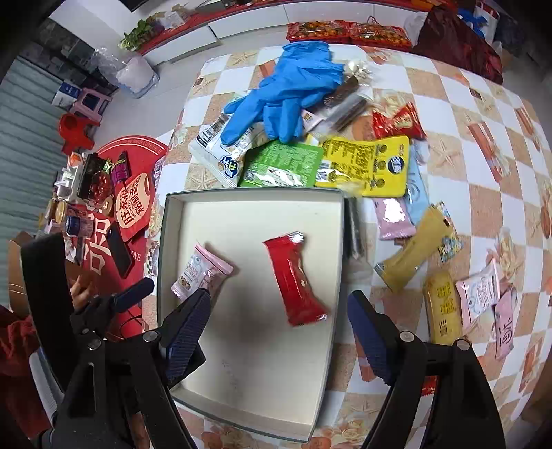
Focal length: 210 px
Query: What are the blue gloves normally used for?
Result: They are worn to protect the hands or keep things clean.
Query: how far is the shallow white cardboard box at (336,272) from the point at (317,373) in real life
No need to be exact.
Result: Around 120 mm.
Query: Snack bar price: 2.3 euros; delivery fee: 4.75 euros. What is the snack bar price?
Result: 2.3 euros
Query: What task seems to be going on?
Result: Sorting wrapped snacks with a gripper
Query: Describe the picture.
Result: A black gripper is over a shallow white tray holding two wrapped snacks, on a patterned tablecloth scattered with more colourful packets and blue gloves.
